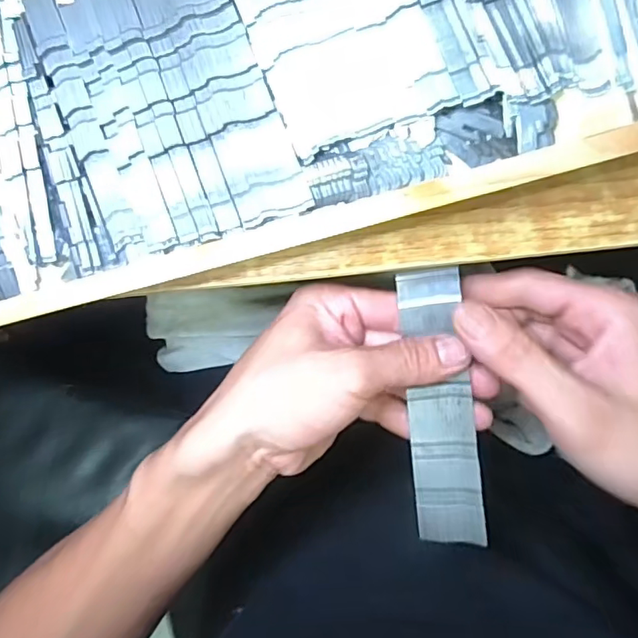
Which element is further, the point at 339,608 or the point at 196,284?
the point at 339,608

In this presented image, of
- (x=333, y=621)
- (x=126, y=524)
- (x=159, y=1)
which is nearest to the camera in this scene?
(x=159, y=1)

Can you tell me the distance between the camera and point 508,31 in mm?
231

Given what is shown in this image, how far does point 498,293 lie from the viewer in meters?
0.290

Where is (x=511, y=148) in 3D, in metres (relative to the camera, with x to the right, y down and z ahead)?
(0.087, -0.080, 0.245)

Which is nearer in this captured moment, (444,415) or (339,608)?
(444,415)

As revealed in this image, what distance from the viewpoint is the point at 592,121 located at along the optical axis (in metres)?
0.246

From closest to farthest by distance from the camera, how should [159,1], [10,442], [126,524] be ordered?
[159,1], [126,524], [10,442]

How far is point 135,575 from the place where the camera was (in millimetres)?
279

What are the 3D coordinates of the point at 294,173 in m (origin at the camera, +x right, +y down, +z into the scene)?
(-0.013, -0.072, 0.250)

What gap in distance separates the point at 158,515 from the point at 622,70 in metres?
0.300

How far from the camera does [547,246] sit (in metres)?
0.261

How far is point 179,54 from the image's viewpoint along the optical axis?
0.242 metres

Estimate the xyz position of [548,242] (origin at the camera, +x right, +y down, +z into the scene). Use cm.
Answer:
(10.7, -3.9, 26.1)

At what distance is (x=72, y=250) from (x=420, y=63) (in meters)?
0.198

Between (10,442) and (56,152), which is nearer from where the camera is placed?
(56,152)

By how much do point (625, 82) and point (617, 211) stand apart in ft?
0.190

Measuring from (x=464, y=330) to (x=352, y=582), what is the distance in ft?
0.576

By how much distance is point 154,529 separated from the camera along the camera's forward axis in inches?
10.73

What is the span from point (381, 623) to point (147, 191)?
0.867 feet

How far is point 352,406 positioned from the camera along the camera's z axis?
260mm

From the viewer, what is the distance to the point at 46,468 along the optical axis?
69.5cm

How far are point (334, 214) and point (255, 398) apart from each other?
0.314 feet
